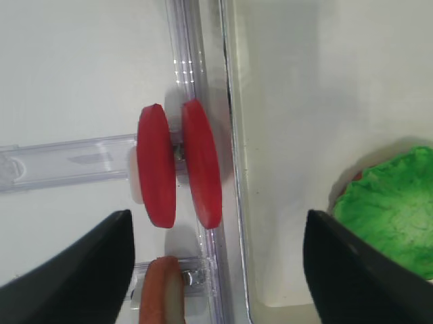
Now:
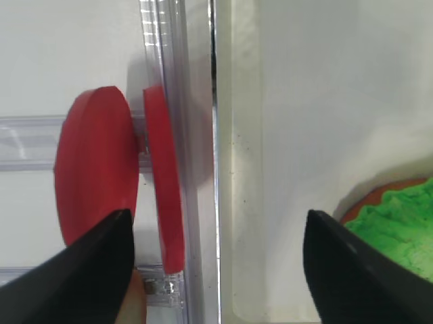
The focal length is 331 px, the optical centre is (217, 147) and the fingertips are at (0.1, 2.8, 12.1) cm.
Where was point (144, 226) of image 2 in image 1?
[179, 222]
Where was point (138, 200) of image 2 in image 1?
[176, 199]
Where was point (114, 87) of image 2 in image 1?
[161, 106]
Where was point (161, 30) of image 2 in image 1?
[189, 69]
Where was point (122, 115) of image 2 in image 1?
[165, 129]
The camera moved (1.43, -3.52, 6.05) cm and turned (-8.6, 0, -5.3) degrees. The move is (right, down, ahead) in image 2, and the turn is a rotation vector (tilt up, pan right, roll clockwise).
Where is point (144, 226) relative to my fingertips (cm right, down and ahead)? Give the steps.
In image 1: (179, 222)
Lens distortion: small
Without the rotation = (179, 222) rotated by (8.6, 0, 5.3) degrees = (175, 167)
Shift in y = 167 - 226 = -59 px
Pixels from centre = 167 - 147 = 20 px
Depth = (focal length × move down - pixels from centre × move ahead) / shift = (331 × (-3.52) - 20 × 6.05) / (-59) = (-1165.12 - 121) / (-59) = -1286.12 / (-59) = 21.8 cm
Right of the camera = (x - centre x) × depth / focal length = (144 - 217) × 21.8 / 331 = -4.8 cm
Down from the camera = (y - centre y) × depth / focal length = (226 - 147) × 21.8 / 331 = 5.2 cm
From the fingertips = (right, down, depth) - fingertips = (-4.8, 5.2, 21.8) - (0.1, 2.8, 12.1) = (-4.9, 2.4, 9.7) cm
Would closing now pinch that exact spot? no
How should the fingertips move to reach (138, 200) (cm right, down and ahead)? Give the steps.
In image 1: (176, 199)
Lens distortion: small
Without the rotation = (176, 199) rotated by (8.6, 0, 5.3) degrees = (174, 145)
Shift in y = 145 - 200 = -55 px
Pixels from centre = 145 - 147 = -2 px
Depth = (focal length × move down - pixels from centre × move ahead) / shift = (331 × (-3.52) - (-2) × 6.05) / (-55) = (-1165.12 - (-12.1)) / (-55) = -1153.02 / (-55) = 21.0 cm
Right of the camera = (x - centre x) × depth / focal length = (138 - 217) × 21.0 / 331 = -5.0 cm
Down from the camera = (y - centre y) × depth / focal length = (200 - 147) × 21.0 / 331 = 3.4 cm
From the fingertips = (right, down, depth) - fingertips = (-5.0, 3.4, 21.0) - (0.1, 2.8, 12.1) = (-5.1, 0.6, 8.9) cm
Would closing now pinch that exact spot? no
